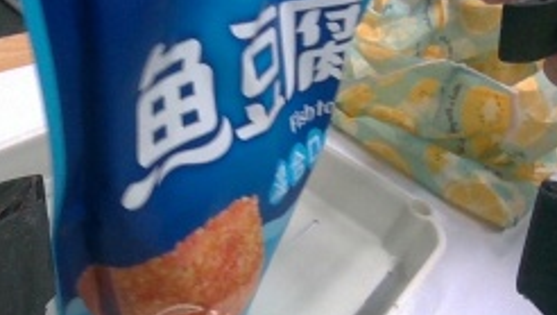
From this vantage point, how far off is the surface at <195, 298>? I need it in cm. That's 16.2 centimeters.
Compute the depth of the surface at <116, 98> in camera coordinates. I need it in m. I'd say 0.103 meters.
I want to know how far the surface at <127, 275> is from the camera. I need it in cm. Roughly 13.4 centimeters.
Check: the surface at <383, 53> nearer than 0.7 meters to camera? Yes.
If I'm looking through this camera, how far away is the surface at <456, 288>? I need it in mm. It's roughly 312 millimeters from the lens.
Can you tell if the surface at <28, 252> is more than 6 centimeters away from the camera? Yes.
